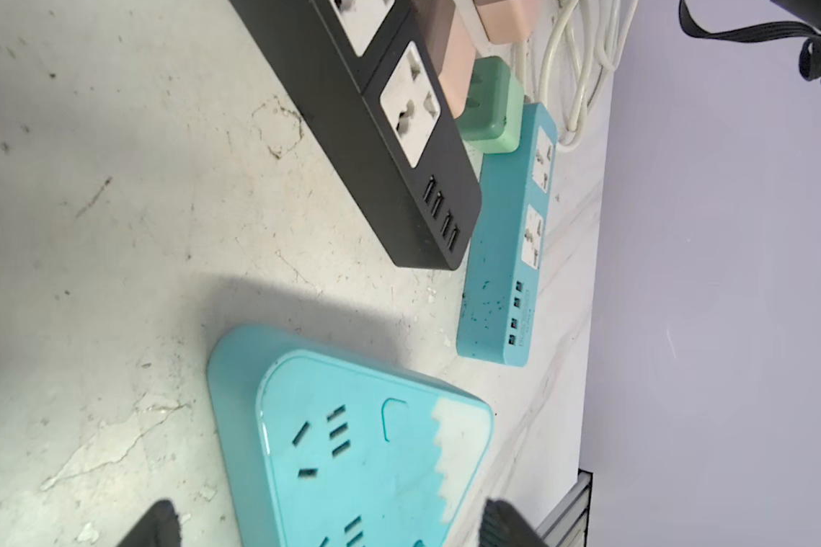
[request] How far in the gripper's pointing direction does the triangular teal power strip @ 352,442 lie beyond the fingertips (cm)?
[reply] 6.0
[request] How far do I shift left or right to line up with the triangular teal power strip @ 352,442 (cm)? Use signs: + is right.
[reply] 0.6
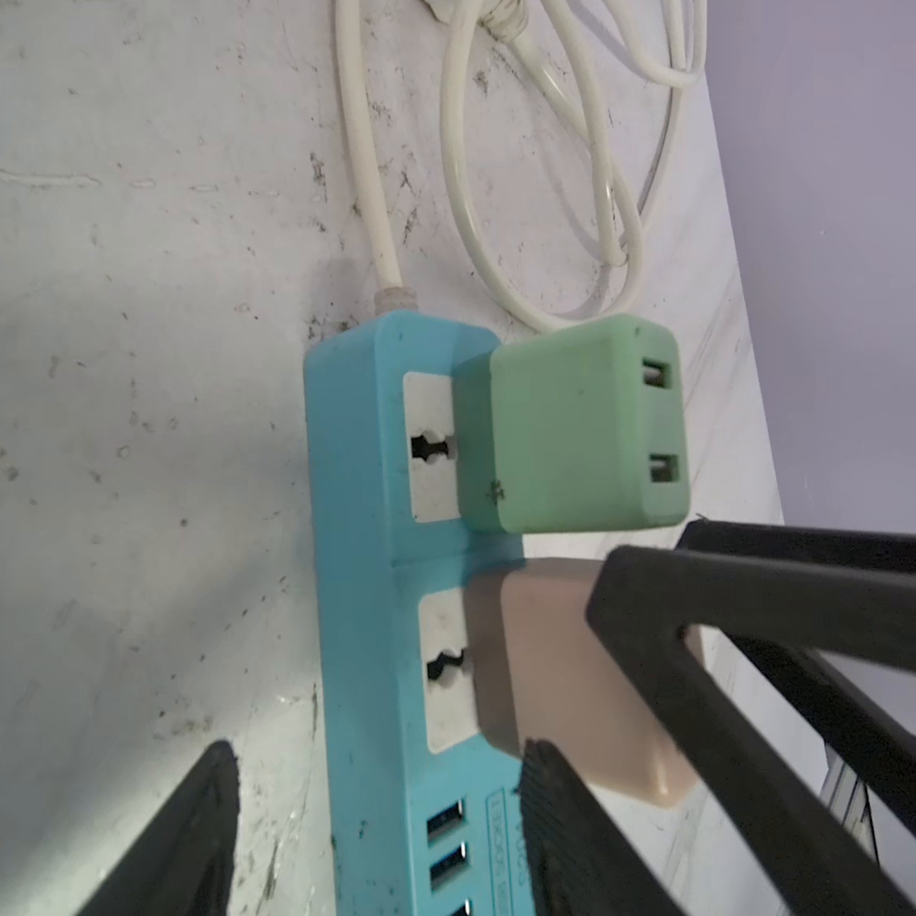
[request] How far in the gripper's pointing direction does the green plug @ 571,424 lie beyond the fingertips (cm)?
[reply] 4.1
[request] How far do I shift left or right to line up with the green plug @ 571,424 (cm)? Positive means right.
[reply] 3.8
